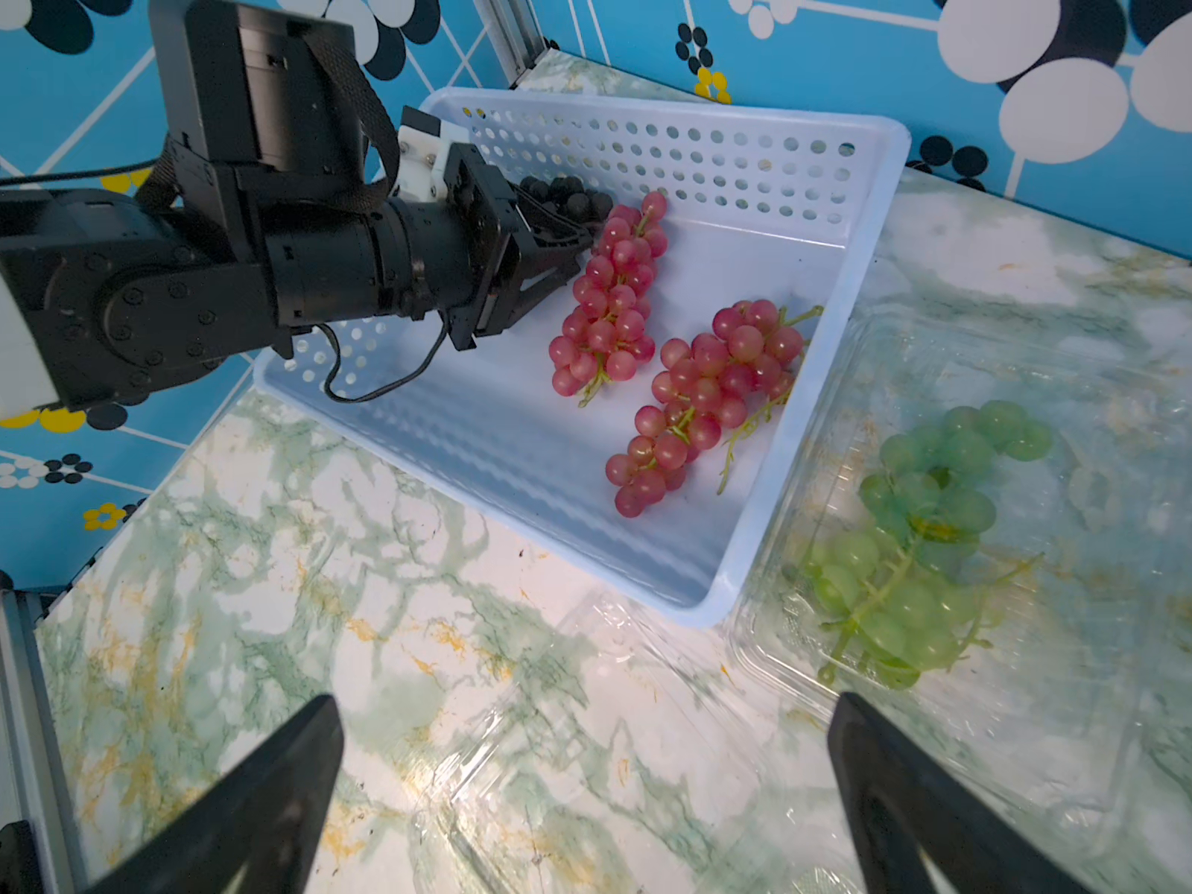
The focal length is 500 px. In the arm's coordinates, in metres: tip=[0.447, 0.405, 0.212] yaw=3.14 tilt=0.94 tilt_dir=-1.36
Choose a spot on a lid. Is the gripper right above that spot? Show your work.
Lid: pixel (611, 784)
Going straight down, the gripper lands at: (675, 703)
Error right in the picture ≈ -0.035 m
Error up in the picture ≈ -0.035 m
Picture right, in the arm's axes = (cos(yaw), sin(yaw)) = (cos(3.14), sin(3.14)) = (-1.000, 0.002)
Picture up, in the arm's axes = (-sin(yaw), cos(yaw)) = (-0.002, -1.000)
Move = error right · picture right + error up · picture up = -0.035 · (-1.000, 0.002) + (-0.035) · (-0.002, -1.000) = (0.035, 0.035) m
New position = tip + move = (0.447, 0.405) + (0.035, 0.035) = (0.482, 0.440) m
Length of the move = √(0.035² + 0.035²) = 0.049 m
Lined up (within 0.02 m)? 0.049 ≥ 0.02, so no
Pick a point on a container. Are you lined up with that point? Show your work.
Container: pixel (779, 184)
Going straight down, the gripper lands at: (675, 703)
Error right in the picture ≈ 0.091 m
Error up in the picture ≈ 0.269 m
Picture right, in the arm's axes = (cos(yaw), sin(yaw)) = (cos(3.14), sin(3.14)) = (-1.000, 0.002)
Picture up, in the arm's axes = (-sin(yaw), cos(yaw)) = (-0.002, -1.000)
Move = error right · picture right + error up · picture up = 0.091 · (-1.000, 0.002) + 0.269 · (-0.002, -1.000) = (-0.092, -0.269) m
New position = tip + move = (0.447, 0.405) + (-0.092, -0.269) = (0.355, 0.136) m
Length of the move = √((-0.092)² + (-0.269)²) = 0.284 m
Lined up (within 0.02 m)? 0.284 ≥ 0.02, so no
